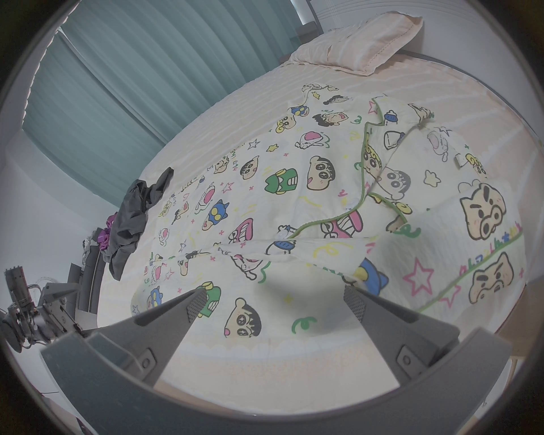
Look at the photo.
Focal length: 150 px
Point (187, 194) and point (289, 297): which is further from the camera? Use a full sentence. Of point (187, 194) and point (289, 297), the more distant from the viewpoint is point (187, 194).
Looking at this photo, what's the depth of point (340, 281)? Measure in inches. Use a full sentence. Point (340, 281) is at a depth of 4.1 inches.
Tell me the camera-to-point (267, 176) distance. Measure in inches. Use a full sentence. The range from the camera to point (267, 176) is 8.5 inches.
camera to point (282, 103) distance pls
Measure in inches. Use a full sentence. Point (282, 103) appears at a camera distance of 13.1 inches.
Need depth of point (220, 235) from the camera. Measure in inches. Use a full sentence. The camera is separated from point (220, 235) by 8.1 inches.
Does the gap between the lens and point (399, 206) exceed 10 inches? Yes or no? No
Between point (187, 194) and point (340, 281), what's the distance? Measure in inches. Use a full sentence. As the crow flies, point (187, 194) to point (340, 281) is 13.4 inches.
